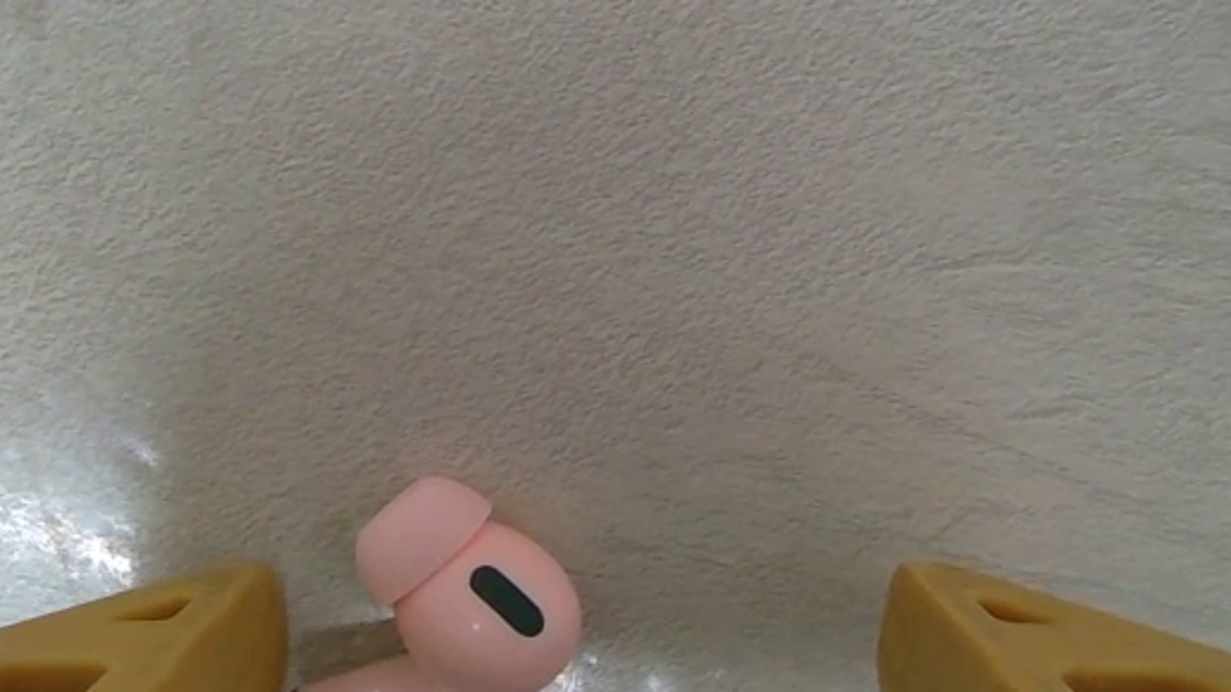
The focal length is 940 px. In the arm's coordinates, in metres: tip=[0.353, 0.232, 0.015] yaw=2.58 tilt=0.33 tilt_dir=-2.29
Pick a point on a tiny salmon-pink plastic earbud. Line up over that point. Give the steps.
Tiny salmon-pink plastic earbud: pixel (464, 607)
Spot straight below the gripper: (583, 609)
Offset right in the picture ≈ -0.011 m
Offset up in the picture ≈ 0.005 m
Picture right, in the arm's axes = (cos(yaw), sin(yaw)) = (cos(2.58), sin(2.58)) = (-0.846, 0.533)
Picture up, in the arm's axes = (-sin(yaw), cos(yaw)) = (-0.533, -0.846)
Move = offset right · picture right + offset up · picture up = -0.011 · (-0.846, 0.533) + 0.005 · (-0.533, -0.846) = (0.007, -0.010) m
New position = tip + move = (0.353, 0.232) + (0.007, -0.010) = (0.360, 0.222) m
Length of the move = √(0.007² + (-0.010)²) = 0.012 m
Lined up before moving (within 0.02 m)? 0.012 < 0.02, so yes
